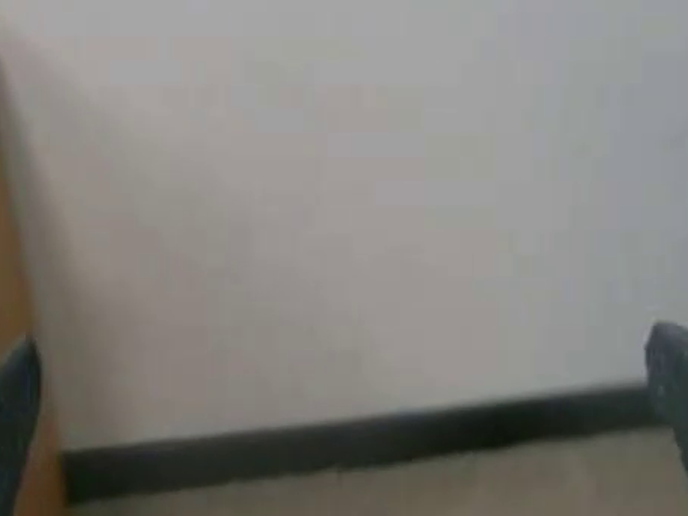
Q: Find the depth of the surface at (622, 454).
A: Approx. 90.6 cm
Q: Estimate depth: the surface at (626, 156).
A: Approx. 81.9 cm
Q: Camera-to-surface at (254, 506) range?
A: Approx. 83.2 cm
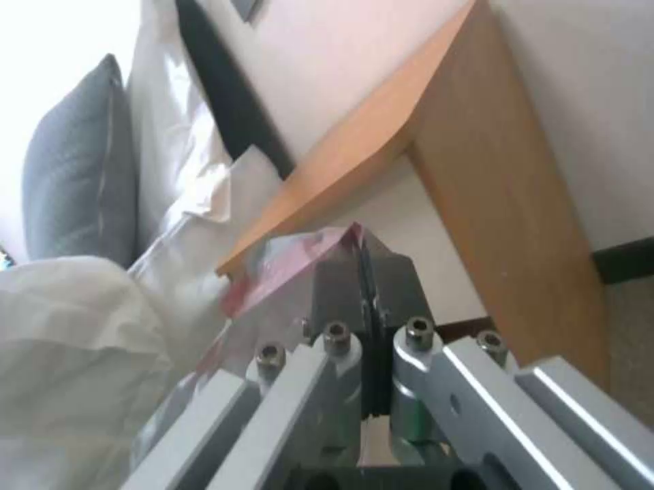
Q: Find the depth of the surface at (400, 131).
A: Approx. 26.6 cm
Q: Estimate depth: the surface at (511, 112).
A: Approx. 44.4 cm
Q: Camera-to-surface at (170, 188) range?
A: Approx. 69.2 cm
